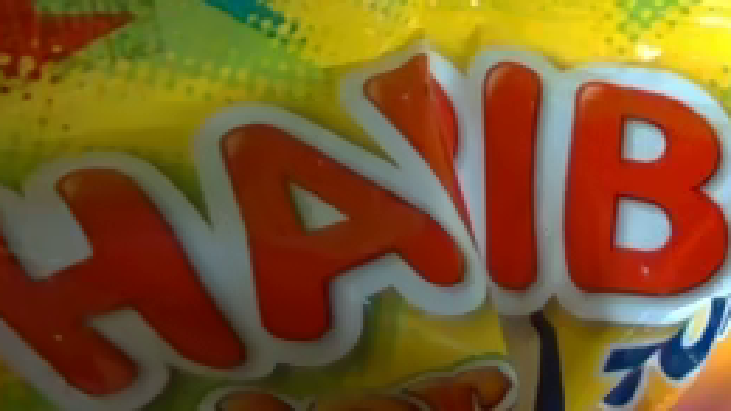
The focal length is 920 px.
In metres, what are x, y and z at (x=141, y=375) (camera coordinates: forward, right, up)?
(0.091, -0.021, -0.017)

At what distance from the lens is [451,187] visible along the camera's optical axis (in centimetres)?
8.6

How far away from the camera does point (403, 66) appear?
85 mm

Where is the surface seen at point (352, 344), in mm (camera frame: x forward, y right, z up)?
(88, -1, -13)

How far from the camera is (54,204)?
0.284ft

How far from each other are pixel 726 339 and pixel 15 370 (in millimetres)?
72

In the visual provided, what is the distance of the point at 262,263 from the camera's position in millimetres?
87

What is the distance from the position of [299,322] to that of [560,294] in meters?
0.026

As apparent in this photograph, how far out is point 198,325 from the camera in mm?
88

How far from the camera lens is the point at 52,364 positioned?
0.298ft

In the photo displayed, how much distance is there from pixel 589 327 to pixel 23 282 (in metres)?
0.054

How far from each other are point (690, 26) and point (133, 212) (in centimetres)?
5.6

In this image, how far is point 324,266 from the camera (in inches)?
3.41

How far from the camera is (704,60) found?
87 millimetres

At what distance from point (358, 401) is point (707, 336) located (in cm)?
3.7

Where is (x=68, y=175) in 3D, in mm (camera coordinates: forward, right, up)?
(86, -27, 3)

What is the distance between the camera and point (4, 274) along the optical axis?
0.088 m
